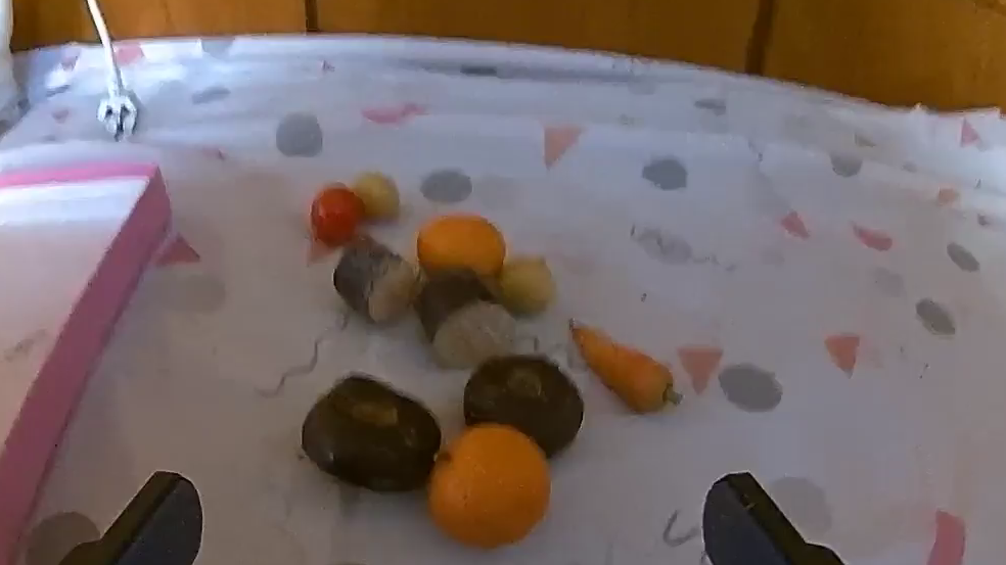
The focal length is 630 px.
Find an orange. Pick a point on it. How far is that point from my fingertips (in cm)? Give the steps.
Where the fingertips would meet: at (454, 464), depth ≈ 12.9 cm
Orange: at (490, 483), depth ≈ 17.8 cm
Forward = object depth − fingertip depth = 17.8 − 12.9 = 4.9 cm
Right of the fingertips ≈ 1.1 cm
Down from the fingertips ≈ 2.0 cm
Straight-line distance = √(forward² + right² + down²) = √(4.9² + 1.1² + 2.0²) = 5.4 cm
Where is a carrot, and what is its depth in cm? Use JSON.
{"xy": [637, 378], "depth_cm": 23.6}
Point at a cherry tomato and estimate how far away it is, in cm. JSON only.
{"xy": [336, 212], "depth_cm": 30.6}
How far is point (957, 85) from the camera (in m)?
0.449
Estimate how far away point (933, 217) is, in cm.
36.5
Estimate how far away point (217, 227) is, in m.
0.320
